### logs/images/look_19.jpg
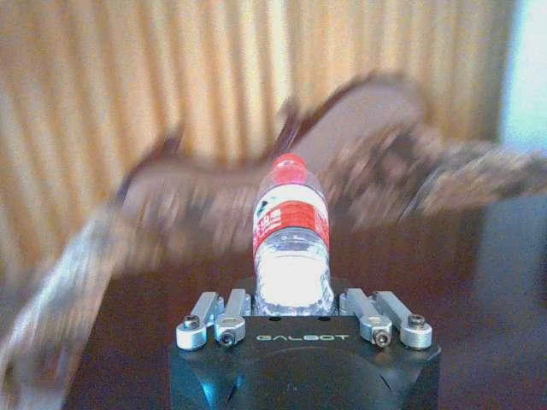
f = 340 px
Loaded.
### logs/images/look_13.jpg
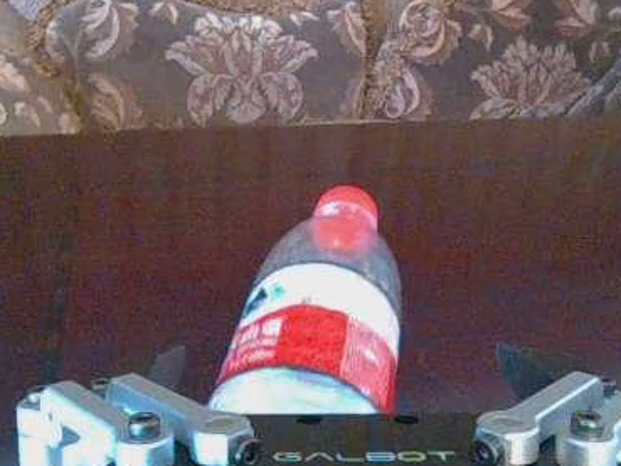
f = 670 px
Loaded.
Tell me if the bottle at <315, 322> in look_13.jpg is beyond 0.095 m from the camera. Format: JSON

{"value": true}

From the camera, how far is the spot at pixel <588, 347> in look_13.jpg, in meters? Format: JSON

{"value_m": 0.3}

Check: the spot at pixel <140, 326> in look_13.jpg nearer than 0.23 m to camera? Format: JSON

{"value": false}

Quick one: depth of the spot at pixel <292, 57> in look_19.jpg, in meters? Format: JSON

{"value_m": 1.9}

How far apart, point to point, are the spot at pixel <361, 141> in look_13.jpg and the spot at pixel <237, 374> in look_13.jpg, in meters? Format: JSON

{"value_m": 0.3}

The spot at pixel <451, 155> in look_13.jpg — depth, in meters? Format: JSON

{"value_m": 0.5}

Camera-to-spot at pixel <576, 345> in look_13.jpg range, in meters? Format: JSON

{"value_m": 0.3}

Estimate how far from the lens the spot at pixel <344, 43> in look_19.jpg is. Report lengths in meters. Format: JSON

{"value_m": 1.9}

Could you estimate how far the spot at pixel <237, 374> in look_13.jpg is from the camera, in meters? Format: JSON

{"value_m": 0.2}

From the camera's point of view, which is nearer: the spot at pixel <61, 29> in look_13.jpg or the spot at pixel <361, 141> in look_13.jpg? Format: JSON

{"value": "spot at pixel <361, 141> in look_13.jpg"}

